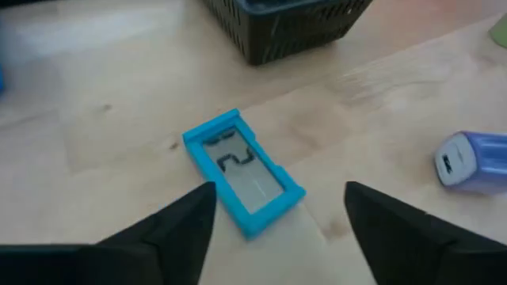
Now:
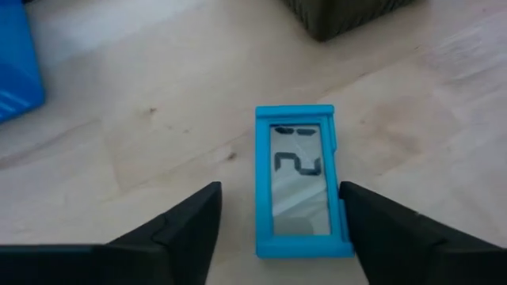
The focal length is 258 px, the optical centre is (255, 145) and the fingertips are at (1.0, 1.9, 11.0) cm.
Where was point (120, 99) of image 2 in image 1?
[77, 96]
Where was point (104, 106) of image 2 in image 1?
[62, 101]
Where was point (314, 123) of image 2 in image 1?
[230, 126]
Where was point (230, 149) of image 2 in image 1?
[173, 139]
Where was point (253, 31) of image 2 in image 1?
[201, 53]
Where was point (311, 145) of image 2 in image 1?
[237, 142]
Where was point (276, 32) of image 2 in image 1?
[219, 57]
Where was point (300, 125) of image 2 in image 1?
[222, 132]
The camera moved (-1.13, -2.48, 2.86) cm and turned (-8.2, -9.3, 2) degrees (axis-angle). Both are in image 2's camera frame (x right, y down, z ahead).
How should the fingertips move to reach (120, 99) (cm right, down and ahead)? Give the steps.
Same point in image 1: (77, 96)
Lens distortion: small
Without the rotation = (77, 96) rotated by (8.2, 9.3, -2) degrees = (126, 68)
Shift in y = 68 − 99 = -31 px
Pixels from centre = 68 − 145 = -77 px
Depth = (focal length × move down − pixels from centre × move ahead) ÷ shift = (258 × (-2.48) − (-77) × 2.86) ÷ (-31) = (-639.84 − (-220.22)) ÷ (-31) = -419.62 ÷ (-31) = 13.5 cm
Right of the camera = (x − centre x) × depth ÷ focal length = (120 − 255) × 13.5 ÷ 258 = -7.1 cm
Down from the camera = (y − centre y) × depth ÷ focal length = (99 − 145) × 13.5 ÷ 258 = -2.4 cm
Offset = (right, down, depth) − fingertips = (-7.1, -2.4, 13.5) − (1.0, 1.9, 11.0) = (-8.1, -4.3, 2.5) cm
Between the fingers? no
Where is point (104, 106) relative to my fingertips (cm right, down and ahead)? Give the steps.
Same point in image 1: (62, 101)
Lens distortion: small
Without the rotation = (62, 101) rotated by (8.2, 9.3, -2) degrees = (114, 74)
Shift in y = 74 − 106 = -32 px
Pixels from centre = 74 − 145 = -71 px
Depth = (focal length × move down − pixels from centre × move ahead) ÷ shift = (258 × (-2.48) − (-71) × 2.86) ÷ (-32) = (-639.84 − (-203.06)) ÷ (-32) = -436.78 ÷ (-32) = 13.6 cm
Right of the camera = (x − centre x) × depth ÷ focal length = (104 − 255) × 13.6 ÷ 258 = -8.0 cm
Down from the camera = (y − centre y) × depth ÷ focal length = (106 − 145) × 13.6 ÷ 258 = -2.1 cm
Offset = (right, down, depth) − fingertips = (-8.0, -2.1, 13.6) − (1.0, 1.9, 11.0) = (-9.0, -4.0, 2.6) cm
Between the fingers? no
